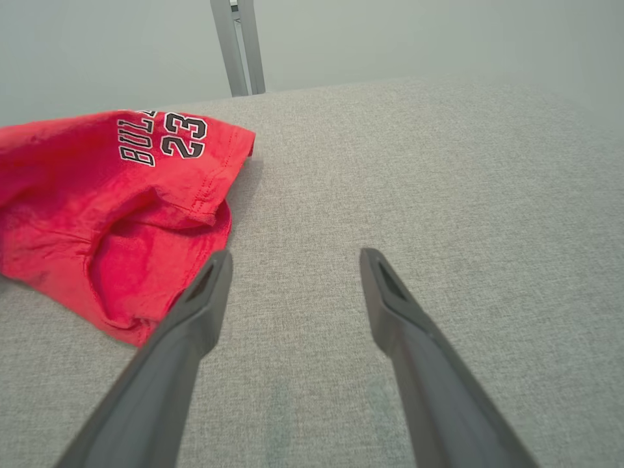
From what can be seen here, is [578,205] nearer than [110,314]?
No

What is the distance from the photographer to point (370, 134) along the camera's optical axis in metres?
0.311

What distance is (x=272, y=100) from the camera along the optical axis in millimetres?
395

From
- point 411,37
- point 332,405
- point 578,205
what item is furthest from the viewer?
point 411,37

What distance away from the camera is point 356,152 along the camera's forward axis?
0.290 metres

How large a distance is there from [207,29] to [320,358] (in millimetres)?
681

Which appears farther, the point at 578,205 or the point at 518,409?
the point at 578,205

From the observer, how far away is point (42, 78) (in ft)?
2.025

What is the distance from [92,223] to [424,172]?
9.85 inches

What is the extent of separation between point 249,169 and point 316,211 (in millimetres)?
78

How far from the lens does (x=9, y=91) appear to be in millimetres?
621

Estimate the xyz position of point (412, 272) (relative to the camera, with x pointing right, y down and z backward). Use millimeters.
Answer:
(62, 24, -204)

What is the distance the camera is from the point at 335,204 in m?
0.244

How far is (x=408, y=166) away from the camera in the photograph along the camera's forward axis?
0.275 meters

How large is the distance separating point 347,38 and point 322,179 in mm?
542

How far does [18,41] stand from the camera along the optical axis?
56.4 centimetres

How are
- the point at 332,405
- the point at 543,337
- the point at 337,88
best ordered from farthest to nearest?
the point at 337,88 > the point at 543,337 > the point at 332,405

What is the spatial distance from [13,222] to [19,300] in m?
0.052

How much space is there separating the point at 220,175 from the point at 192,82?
0.579m

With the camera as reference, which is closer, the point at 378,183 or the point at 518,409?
the point at 518,409

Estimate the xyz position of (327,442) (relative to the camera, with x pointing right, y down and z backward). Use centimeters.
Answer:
(0.7, 9.7, -14.9)

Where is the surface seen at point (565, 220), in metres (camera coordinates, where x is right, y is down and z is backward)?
(0.175, -0.009, -0.233)

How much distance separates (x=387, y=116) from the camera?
1.111 ft
